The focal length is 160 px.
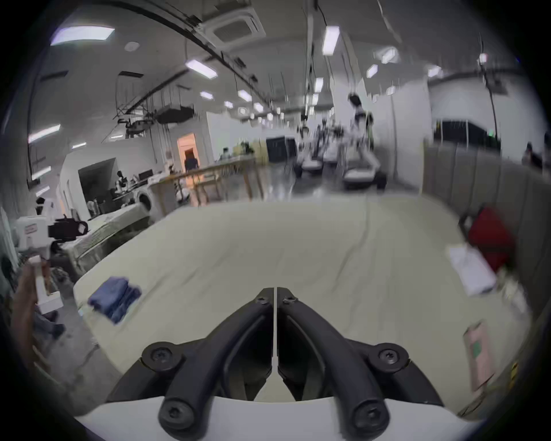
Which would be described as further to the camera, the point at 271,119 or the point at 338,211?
the point at 271,119

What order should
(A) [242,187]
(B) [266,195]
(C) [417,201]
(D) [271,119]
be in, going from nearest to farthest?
1. (C) [417,201]
2. (B) [266,195]
3. (A) [242,187]
4. (D) [271,119]

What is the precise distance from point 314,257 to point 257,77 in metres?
9.25

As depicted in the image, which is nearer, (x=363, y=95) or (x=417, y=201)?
(x=417, y=201)

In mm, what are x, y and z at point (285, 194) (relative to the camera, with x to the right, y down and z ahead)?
(182, -483, 2931)

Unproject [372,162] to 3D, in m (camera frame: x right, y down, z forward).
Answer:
(1.498, -0.910, 2.139)

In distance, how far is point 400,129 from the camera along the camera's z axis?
2120 millimetres

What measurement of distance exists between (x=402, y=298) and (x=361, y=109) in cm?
256.0

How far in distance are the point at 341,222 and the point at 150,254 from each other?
93.2 centimetres

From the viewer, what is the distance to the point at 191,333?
0.29 meters

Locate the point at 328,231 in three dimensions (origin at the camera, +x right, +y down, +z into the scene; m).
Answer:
(0.210, 0.043, 0.631)

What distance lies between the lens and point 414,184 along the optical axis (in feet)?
6.93

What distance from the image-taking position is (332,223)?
2.235 feet

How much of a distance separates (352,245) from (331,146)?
4.82m

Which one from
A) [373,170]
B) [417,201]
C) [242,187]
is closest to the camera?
[417,201]

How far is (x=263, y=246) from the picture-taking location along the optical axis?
607 millimetres

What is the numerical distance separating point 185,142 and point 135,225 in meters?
6.49

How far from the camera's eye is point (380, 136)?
2.82 metres

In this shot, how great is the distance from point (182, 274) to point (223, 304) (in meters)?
0.23

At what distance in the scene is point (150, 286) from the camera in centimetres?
44.1

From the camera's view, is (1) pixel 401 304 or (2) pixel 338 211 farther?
(2) pixel 338 211

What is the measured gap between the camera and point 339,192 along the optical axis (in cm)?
256.4

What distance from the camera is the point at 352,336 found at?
9.73 inches
